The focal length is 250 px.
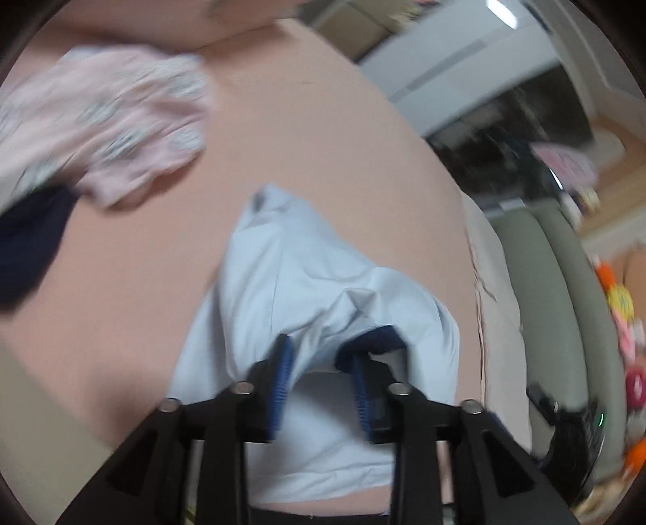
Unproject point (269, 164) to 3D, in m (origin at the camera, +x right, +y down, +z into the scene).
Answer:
(-0.064, -0.148, 0.297)

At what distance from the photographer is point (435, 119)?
5.051 ft

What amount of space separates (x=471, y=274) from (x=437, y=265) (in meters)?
0.286

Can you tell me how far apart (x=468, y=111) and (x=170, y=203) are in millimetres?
2155

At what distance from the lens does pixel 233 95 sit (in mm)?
301

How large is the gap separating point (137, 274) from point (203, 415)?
15.2 cm

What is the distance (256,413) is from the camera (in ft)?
0.224

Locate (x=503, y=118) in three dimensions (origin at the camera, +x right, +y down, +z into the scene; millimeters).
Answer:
(1501, -1304, 1310)

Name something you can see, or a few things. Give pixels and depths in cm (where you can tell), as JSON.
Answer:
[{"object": "pink bed sheet", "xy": [323, 141], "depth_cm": 40.5}, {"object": "pink patterned garment", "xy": [108, 129]}, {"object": "grey padded seat", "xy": [565, 283]}, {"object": "light blue garment", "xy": [303, 274]}]

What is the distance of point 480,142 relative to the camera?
61.40 inches

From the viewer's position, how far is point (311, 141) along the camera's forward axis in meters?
0.380

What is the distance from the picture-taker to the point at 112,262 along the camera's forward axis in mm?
148

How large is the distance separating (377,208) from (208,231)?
31.2cm

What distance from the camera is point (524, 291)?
2.946ft

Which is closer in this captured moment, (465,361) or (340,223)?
(340,223)

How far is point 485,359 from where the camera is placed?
1.722ft

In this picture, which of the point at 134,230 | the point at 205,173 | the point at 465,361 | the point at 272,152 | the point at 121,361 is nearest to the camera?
the point at 121,361

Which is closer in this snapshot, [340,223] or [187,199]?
[187,199]
